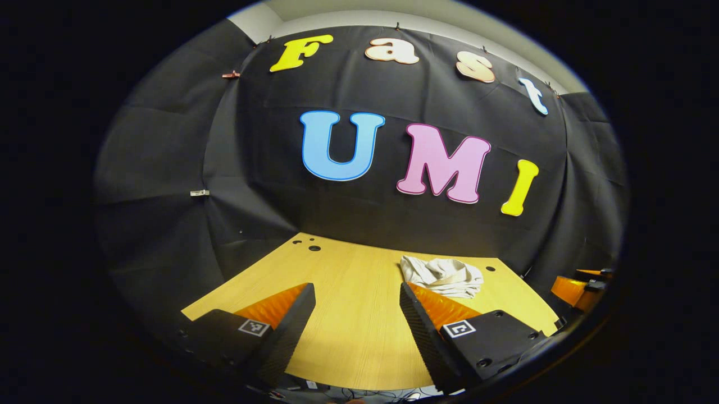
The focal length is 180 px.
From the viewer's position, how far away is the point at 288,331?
2.75 inches

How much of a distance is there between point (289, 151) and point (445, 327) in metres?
0.813

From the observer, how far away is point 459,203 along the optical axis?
2.253 feet

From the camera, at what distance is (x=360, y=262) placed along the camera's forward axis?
27.93 inches

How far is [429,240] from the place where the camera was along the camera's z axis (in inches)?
30.91

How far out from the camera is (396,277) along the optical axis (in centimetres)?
61.7

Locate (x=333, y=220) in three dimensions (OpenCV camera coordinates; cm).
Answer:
(-11.4, 7.6, 82.2)

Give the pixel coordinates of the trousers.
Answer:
(444, 276)

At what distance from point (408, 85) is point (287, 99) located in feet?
1.686

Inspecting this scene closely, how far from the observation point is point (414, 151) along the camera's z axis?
633 mm

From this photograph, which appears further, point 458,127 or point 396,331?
point 458,127

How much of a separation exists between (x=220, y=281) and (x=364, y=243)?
0.898 meters

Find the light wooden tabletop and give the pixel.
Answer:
[354, 342]

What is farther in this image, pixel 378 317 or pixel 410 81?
pixel 410 81

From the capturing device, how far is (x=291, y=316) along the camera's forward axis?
0.268 feet

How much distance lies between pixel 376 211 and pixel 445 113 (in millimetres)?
556

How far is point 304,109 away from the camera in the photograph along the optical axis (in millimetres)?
629

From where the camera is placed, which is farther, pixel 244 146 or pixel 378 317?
pixel 244 146

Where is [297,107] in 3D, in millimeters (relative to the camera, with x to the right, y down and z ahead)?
(-261, -476, 627)
